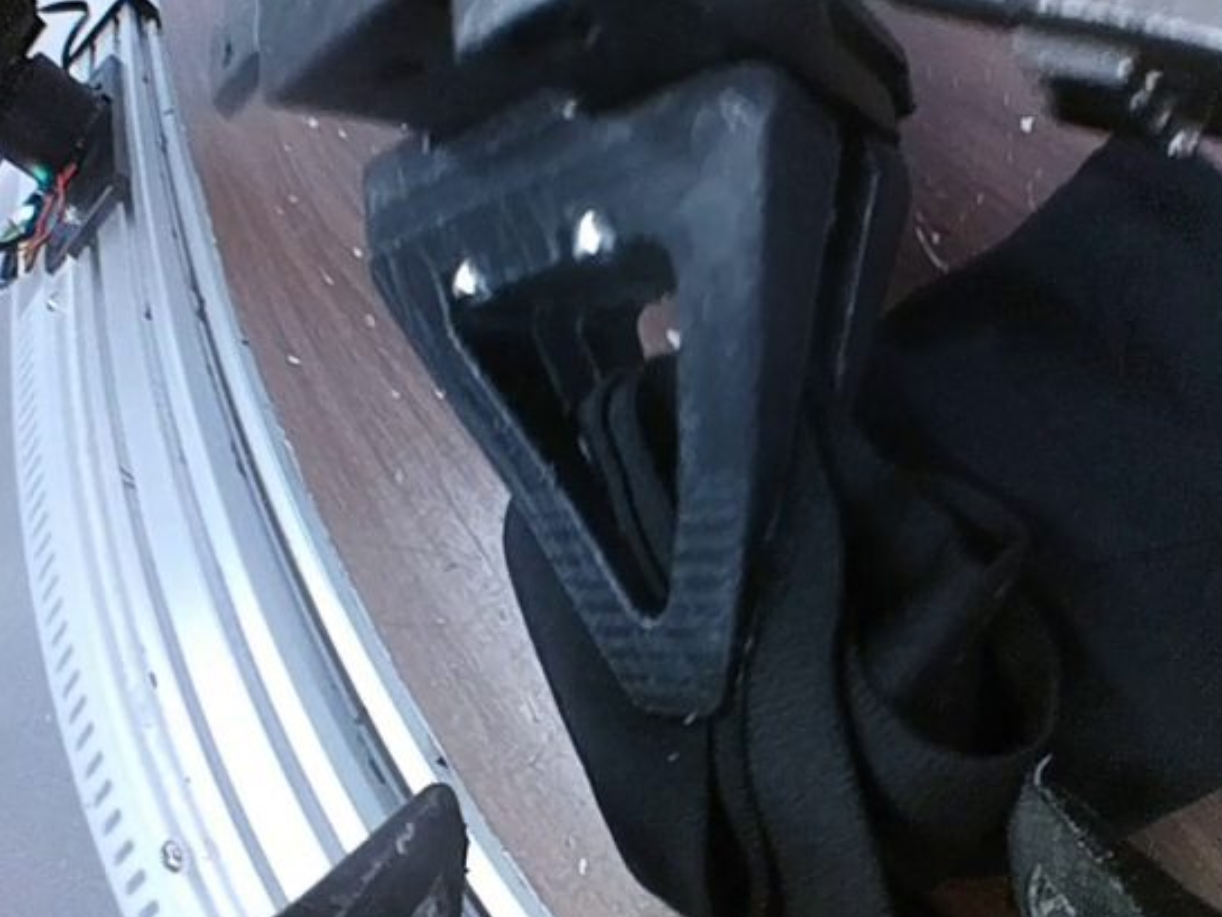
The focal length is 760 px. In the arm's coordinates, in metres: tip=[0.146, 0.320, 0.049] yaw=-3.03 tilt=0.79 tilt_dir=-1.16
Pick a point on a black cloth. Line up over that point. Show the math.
Black cloth: at (1200, 427)
Where the gripper would land: (740, 830)
Offset right in the picture ~ 0.080 m
Offset up in the picture ~ 0.058 m
Picture right, in the arm's axes = (cos(yaw), sin(yaw)) = (cos(-3.03), sin(-3.03)) = (-0.994, -0.111)
Picture up, in the arm's axes = (-sin(yaw), cos(yaw)) = (0.111, -0.994)
Move = offset right * picture right + offset up * picture up = 0.080 * (-0.994, -0.111) + 0.058 * (0.111, -0.994) = (-0.073, -0.067) m
Goal = tip + move = (0.146, 0.320) + (-0.073, -0.067) = (0.073, 0.253) m
Length of the move = sqrt((-0.073)**2 + (-0.067)**2) = 0.099 m
Lined up before moving (within 0.02 m)? 0.099 >= 0.02, so no
